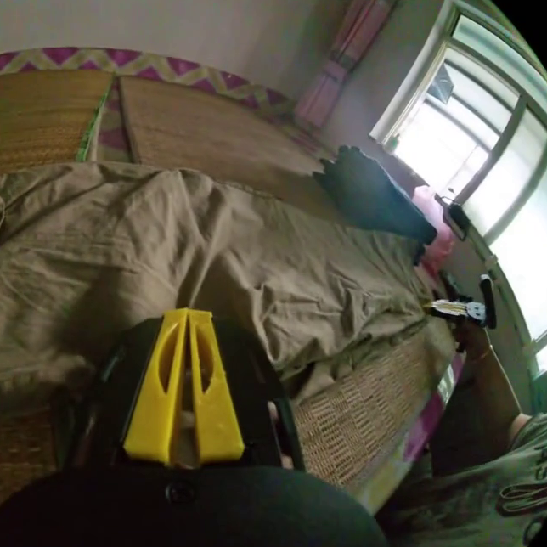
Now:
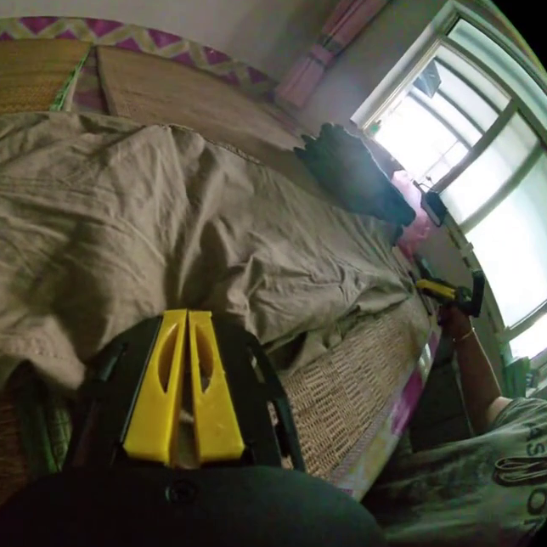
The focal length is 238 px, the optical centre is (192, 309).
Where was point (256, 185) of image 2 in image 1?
[265, 218]
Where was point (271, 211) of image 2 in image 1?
[284, 245]
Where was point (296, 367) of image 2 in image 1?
[302, 397]
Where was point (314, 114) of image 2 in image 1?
[334, 132]
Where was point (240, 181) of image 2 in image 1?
[249, 215]
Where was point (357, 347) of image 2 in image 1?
[369, 376]
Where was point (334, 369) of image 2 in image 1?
[343, 399]
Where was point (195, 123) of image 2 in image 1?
[213, 157]
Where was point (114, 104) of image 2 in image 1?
[136, 144]
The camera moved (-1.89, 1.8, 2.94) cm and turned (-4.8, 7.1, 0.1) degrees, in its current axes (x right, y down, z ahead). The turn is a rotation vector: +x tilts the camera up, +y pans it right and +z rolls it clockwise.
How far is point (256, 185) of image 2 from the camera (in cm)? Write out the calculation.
In image 1: (265, 218)
Lens distortion: too large to triangulate
Estimated depth ≈ 35.7 cm
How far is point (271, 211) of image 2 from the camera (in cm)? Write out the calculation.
In image 1: (284, 245)
Lens distortion: too large to triangulate
Estimated depth ≈ 34.3 cm
